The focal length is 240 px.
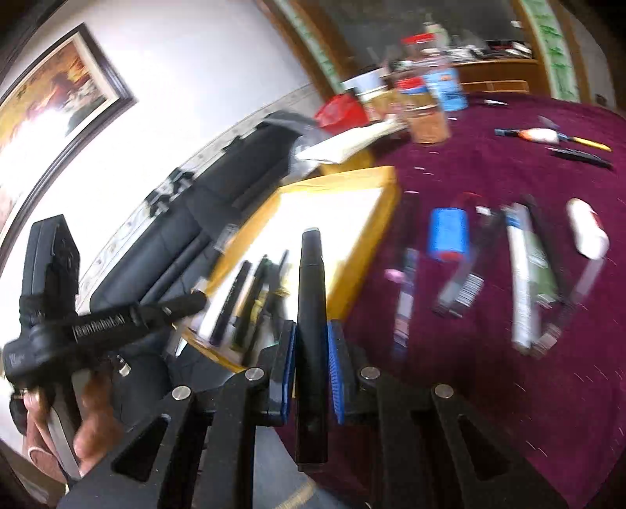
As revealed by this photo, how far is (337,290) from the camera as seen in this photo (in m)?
0.22

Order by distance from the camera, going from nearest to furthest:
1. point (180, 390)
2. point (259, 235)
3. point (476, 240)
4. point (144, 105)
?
1. point (180, 390)
2. point (476, 240)
3. point (259, 235)
4. point (144, 105)

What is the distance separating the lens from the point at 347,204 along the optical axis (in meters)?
0.36

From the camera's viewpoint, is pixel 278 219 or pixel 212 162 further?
pixel 212 162

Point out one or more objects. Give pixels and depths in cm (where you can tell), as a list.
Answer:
- black pen (310, 313): 12.4 cm
- blue battery pack (448, 234): 21.5 cm
- maroon tabletop (508, 391)
- white bottle (587, 231)

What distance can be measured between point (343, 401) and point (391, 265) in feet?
0.63

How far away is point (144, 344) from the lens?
3.099 ft

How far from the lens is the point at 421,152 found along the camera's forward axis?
386 mm

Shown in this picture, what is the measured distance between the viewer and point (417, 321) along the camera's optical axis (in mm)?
190

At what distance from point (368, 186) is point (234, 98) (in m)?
1.50

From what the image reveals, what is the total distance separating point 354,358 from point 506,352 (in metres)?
0.14

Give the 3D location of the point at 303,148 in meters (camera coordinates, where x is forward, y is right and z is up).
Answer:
(1.059, -0.042, 0.553)

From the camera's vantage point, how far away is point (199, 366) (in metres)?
0.81

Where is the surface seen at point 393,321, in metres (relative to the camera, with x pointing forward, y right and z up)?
(0.202, 0.072, -0.051)

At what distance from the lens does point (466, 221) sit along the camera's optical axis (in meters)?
0.23

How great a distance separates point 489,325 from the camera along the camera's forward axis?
14.9 centimetres

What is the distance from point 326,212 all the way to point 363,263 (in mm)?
153
